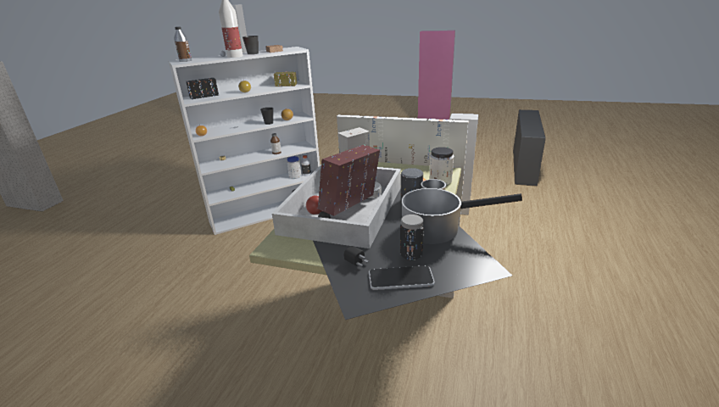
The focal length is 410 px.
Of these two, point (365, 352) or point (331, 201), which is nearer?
point (331, 201)

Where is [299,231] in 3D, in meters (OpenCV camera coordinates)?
(-0.177, 0.084, 1.208)

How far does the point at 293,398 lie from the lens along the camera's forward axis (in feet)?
5.079

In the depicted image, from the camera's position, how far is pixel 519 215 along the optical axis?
2.663 metres

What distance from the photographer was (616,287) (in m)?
2.013

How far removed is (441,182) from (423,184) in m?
0.058

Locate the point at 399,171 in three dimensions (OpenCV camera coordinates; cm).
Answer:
(14.3, -11.3, 144.5)

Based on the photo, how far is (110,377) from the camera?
1.672m

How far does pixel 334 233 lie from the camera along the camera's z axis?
1171 mm

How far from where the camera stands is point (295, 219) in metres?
1.191

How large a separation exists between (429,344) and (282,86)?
172.2 cm

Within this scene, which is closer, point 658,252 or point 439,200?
point 439,200

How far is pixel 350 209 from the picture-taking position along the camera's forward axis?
53.60 inches

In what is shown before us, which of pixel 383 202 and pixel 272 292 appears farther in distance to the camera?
pixel 272 292

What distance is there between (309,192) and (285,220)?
24.3cm

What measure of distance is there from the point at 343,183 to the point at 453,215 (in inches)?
12.90

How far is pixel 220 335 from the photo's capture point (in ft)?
6.076

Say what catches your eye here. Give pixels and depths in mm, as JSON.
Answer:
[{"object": "jar", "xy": [411, 236], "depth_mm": 1059}, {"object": "phone", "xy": [400, 277], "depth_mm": 1024}, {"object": "box", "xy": [348, 179], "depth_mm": 1214}]
